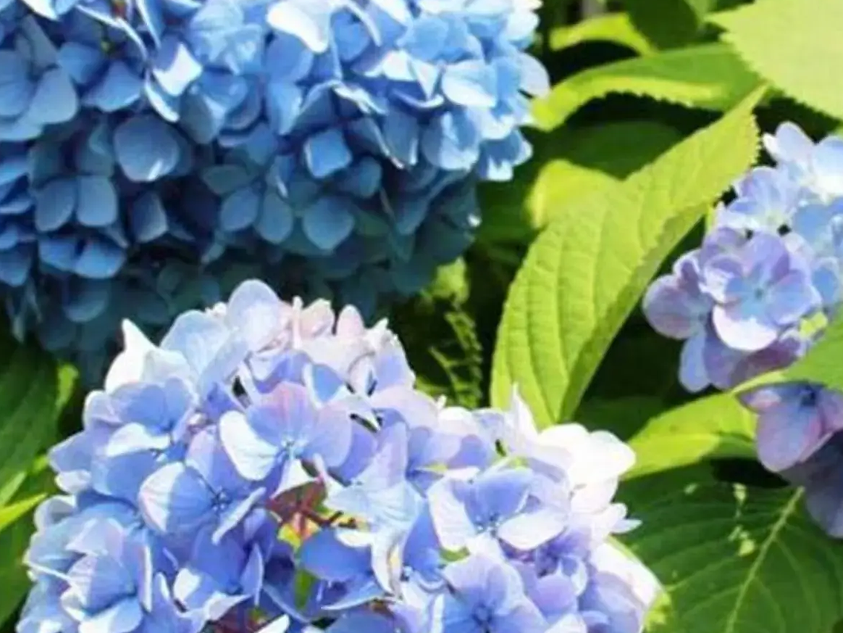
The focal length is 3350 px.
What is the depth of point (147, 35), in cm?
81.2
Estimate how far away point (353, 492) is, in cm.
66.6
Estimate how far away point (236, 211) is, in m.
0.835
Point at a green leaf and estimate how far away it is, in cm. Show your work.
Pixel: (606, 265)
Edge pixels: (493, 400), (749, 102)
Size in pixels = √((749 - 493)² + (400 - 102)²) = 393 px
Real size ≈ 9.2 cm
Depth = focal length × real size / size in pixels = 3350 × 9.2 / 393 = 78.4 cm
